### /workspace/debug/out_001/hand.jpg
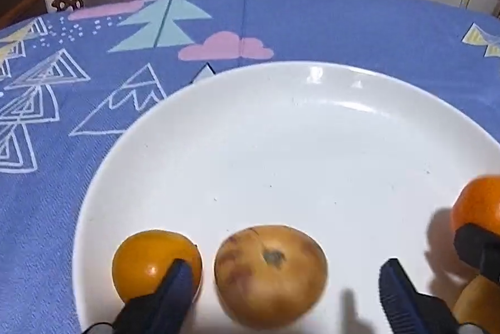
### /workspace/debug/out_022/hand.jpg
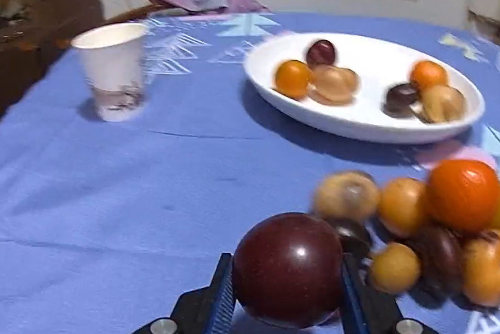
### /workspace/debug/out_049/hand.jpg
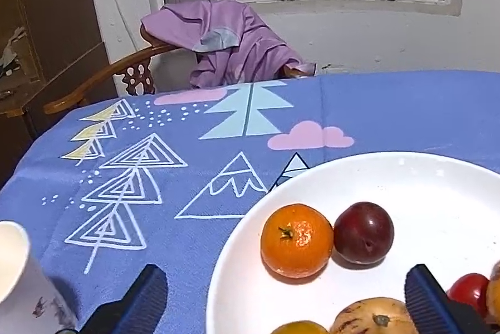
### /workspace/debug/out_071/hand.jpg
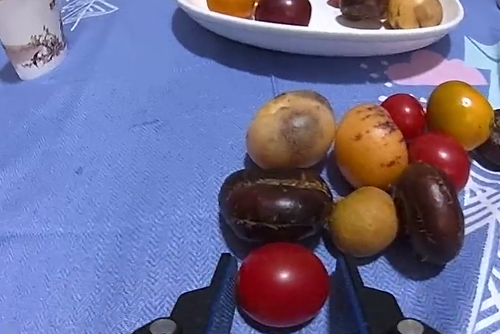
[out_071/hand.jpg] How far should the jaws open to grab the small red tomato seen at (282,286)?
roughly 1.2 in
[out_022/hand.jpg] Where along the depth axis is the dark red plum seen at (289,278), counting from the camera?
Approximately 3.9 in.
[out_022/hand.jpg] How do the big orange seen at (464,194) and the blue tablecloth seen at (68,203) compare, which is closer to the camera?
the big orange
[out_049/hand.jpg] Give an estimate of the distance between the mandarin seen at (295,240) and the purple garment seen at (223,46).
That's roughly 31.9 in.
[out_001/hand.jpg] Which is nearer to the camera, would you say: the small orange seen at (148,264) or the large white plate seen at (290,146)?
It looks like the small orange is nearer.
